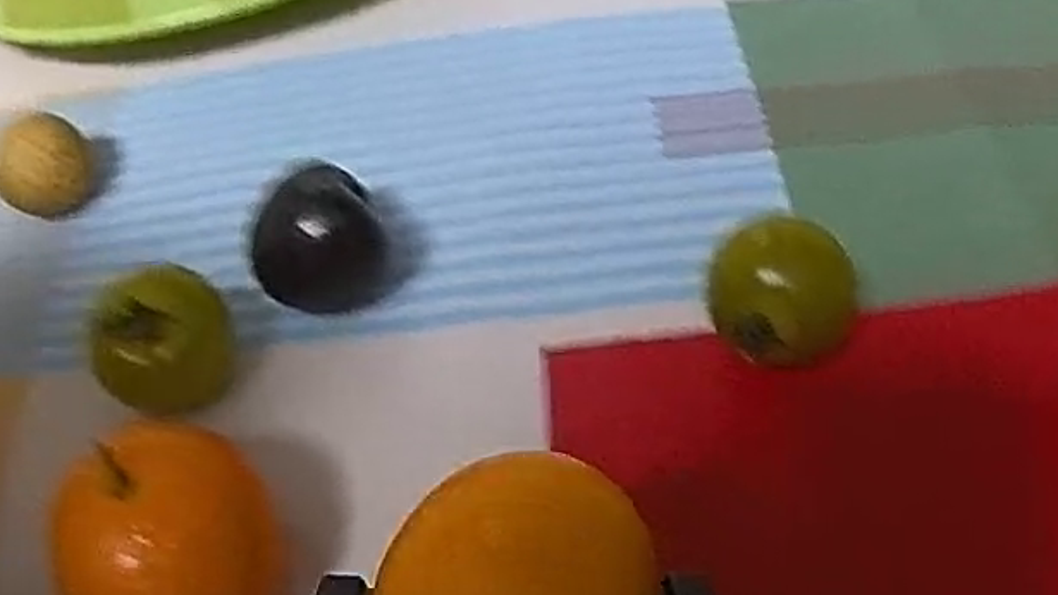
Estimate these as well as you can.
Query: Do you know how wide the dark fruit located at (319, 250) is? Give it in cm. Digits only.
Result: 2.7
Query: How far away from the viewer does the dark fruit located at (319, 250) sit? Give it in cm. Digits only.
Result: 20.0
